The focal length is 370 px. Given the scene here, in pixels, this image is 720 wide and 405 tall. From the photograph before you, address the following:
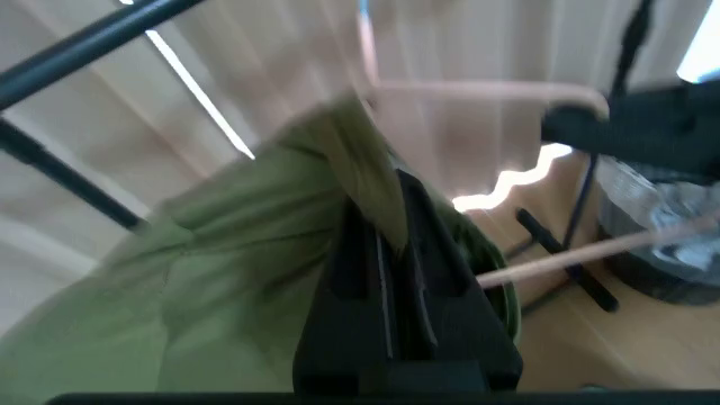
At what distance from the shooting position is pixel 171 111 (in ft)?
1.871

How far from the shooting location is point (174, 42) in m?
0.515

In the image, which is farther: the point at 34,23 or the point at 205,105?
the point at 205,105

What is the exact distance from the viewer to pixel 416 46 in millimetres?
693

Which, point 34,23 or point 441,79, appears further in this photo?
point 441,79

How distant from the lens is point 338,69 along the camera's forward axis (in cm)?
65.5

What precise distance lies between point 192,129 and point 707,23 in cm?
135.8

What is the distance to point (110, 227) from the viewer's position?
26.49 inches

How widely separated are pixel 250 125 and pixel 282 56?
137mm

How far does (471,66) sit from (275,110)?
1.430 ft

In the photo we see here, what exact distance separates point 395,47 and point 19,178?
64.6 centimetres

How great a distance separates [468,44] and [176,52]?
54.5 cm

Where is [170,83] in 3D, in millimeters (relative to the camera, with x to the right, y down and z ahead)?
(-277, -175, 541)

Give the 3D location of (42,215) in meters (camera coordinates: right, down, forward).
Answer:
(-0.527, 0.024, 0.605)

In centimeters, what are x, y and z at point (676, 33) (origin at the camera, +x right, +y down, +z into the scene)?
(87.3, -45.7, 98.3)

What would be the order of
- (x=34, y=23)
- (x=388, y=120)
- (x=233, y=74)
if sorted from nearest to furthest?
(x=34, y=23)
(x=233, y=74)
(x=388, y=120)

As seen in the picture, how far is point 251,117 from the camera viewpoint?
0.649 m

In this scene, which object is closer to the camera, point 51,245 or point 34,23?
point 34,23

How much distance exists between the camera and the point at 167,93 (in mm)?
548

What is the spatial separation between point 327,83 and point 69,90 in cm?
38.9

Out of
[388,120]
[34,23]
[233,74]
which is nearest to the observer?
[34,23]

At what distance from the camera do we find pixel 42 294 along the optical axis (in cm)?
71.8

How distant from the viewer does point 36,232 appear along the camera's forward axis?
0.621m
